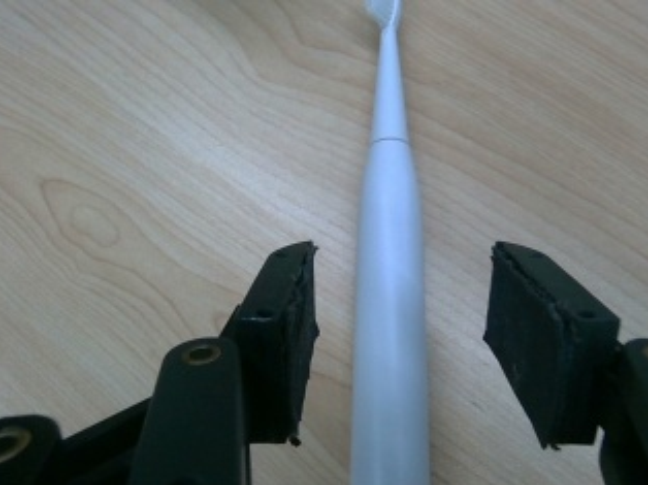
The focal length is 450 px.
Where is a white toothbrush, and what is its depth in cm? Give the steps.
Location: (389, 310)
Edges: (358, 247), (422, 247)
Apparent size = 422 − 358 = 64 px
Real size ≈ 2.3 cm
Distance = focal length × real size ÷ apparent size = 450 × 2.3 ÷ 64 = 16.2 cm
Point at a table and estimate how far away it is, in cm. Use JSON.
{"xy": [81, 155], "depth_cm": 19.2}
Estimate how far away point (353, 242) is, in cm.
17.8
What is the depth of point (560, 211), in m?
0.178
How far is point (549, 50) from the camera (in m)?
0.199
